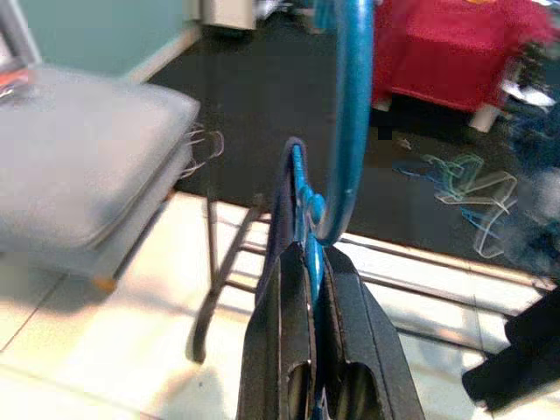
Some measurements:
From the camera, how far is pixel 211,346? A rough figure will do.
85 centimeters
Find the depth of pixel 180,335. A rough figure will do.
86 centimeters
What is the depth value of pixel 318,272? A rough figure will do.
8 centimeters
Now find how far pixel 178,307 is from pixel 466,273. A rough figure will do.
84 centimeters
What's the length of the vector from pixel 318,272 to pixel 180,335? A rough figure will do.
88 centimeters
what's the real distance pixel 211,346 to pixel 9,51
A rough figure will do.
101 centimeters
